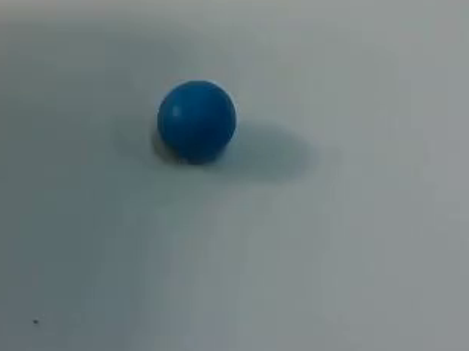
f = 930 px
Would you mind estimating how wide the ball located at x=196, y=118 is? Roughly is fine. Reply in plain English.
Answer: About 44 mm across.
